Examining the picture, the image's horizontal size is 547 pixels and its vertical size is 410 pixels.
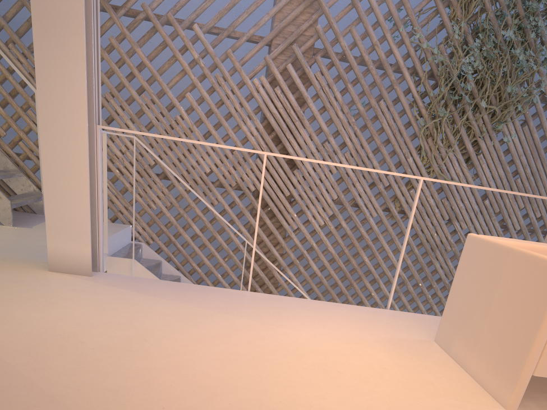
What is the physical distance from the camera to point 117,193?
3.02 meters

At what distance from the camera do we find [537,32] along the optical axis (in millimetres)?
3397

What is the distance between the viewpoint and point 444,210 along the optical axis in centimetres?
336

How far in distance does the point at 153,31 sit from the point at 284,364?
7.90 ft

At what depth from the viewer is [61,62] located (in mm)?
1649

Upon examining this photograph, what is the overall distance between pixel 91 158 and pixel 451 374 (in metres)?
1.37

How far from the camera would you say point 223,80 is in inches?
121

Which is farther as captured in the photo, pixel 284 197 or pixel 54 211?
pixel 284 197

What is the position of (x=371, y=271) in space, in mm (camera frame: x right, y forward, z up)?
(689, 3323, -437)

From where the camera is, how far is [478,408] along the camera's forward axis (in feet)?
3.31

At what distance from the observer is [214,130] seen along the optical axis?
10.1 ft

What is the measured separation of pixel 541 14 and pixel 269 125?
1.68 m

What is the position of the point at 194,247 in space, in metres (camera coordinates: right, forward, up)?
(-0.51, 3.11, -0.26)

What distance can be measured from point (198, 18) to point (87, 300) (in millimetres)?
3578

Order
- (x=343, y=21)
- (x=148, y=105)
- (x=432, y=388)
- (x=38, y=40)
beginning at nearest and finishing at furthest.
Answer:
(x=432, y=388), (x=38, y=40), (x=148, y=105), (x=343, y=21)

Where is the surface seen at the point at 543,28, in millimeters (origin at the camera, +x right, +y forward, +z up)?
(1559, 3284, 936)

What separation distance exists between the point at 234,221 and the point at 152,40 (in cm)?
210

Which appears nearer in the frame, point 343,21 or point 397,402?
point 397,402

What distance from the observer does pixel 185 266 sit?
4.71m

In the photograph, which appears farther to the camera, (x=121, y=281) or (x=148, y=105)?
(x=148, y=105)

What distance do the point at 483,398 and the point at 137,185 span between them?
245 cm

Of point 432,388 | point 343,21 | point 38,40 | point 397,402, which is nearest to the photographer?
point 397,402

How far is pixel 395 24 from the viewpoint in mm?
3288
